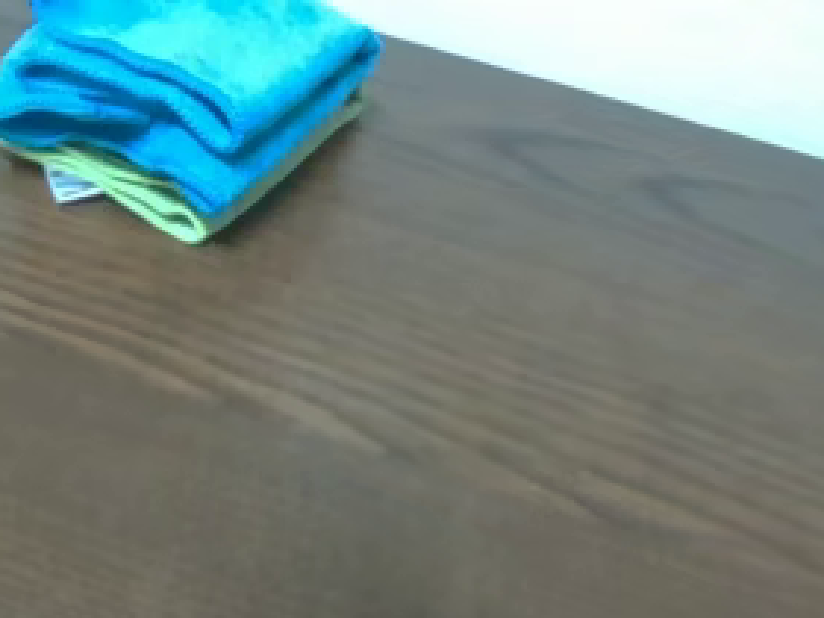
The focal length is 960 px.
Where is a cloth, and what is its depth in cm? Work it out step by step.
Location: (183, 66)
Opposite edges: (36, 10), (302, 143)
Apparent size = √((302 - 36)² + (143 - 10)²) = 297 px
True size ≈ 11.4 cm
Distance from the camera = focal length · true size / apparent size = 960 · 11.4 / 297 = 36.8 cm
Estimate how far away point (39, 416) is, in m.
0.308
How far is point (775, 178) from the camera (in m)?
0.533
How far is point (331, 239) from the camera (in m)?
0.409
